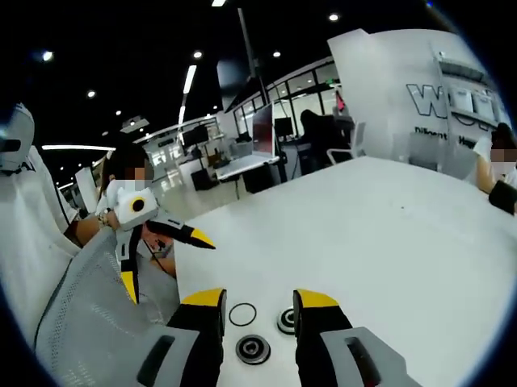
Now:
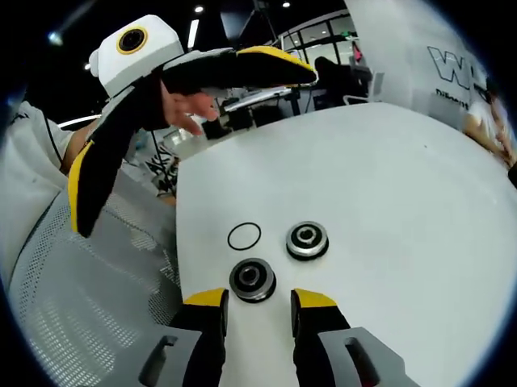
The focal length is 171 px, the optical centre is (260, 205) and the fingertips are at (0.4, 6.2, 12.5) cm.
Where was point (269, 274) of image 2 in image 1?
[265, 346]
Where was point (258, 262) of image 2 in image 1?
[256, 337]
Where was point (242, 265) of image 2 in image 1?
[244, 340]
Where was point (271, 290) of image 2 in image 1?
[268, 356]
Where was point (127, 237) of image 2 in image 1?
[134, 306]
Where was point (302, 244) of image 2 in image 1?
[290, 324]
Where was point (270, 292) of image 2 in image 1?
[266, 357]
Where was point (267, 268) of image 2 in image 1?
[264, 341]
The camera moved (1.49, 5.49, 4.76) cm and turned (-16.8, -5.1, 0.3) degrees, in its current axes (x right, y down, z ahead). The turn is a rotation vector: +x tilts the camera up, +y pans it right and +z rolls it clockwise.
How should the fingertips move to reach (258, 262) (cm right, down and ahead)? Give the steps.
Same point in image 1: (256, 337)
Lens distortion: noticeable, but triangulation still works here
Corrected for the turn = (256, 337) rotated by (16.8, 5.1, -0.3) degrees = (271, 270)
Shift in x = 271 − 258 = 13 px
Pixels from centre = 271 − 260 = 11 px
Depth = (focal length × move right − pixels from centre × move ahead) ÷ shift = (171 × 1.49 − 11 × 4.76) ÷ 13 = (254.79 − 52.36) ÷ 13 = 202.43 ÷ 13 = 15.6 cm
Right of the camera ≈ -0.2 cm
Down from the camera ≈ 5.4 cm
From the fingertips = (right, down, depth) − fingertips = (-0.2, 5.4, 15.6) − (0.4, 6.2, 12.5) = (-0.6, -0.8, 3.1) cm
Between the fingers? no
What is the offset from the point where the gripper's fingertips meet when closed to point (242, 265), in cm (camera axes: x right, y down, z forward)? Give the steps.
Same point in image 1: (244, 340)
Lens distortion: too large to triangulate
Depth by eye ≈ 15.5 cm
Right of the camera ≈ -1.7 cm
Down from the camera ≈ 5.7 cm
From the fingertips = (right, down, depth) − fingertips = (-1.7, 5.7, 15.5) − (0.4, 6.2, 12.5) = (-2.1, -0.5, 3.0) cm
Between the fingers? no
